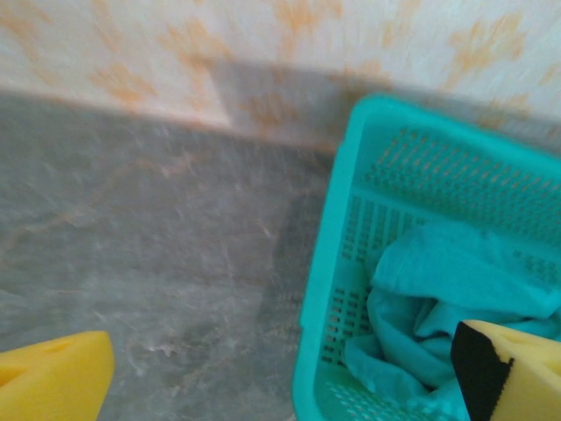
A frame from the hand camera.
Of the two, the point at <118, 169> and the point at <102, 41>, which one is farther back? The point at <118, 169>
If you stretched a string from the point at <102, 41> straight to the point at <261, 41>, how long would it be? 130mm
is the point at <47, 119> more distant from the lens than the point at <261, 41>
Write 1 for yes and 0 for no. 1
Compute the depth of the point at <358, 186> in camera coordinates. 379mm
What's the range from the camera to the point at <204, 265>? 320mm
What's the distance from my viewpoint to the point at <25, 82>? 327mm
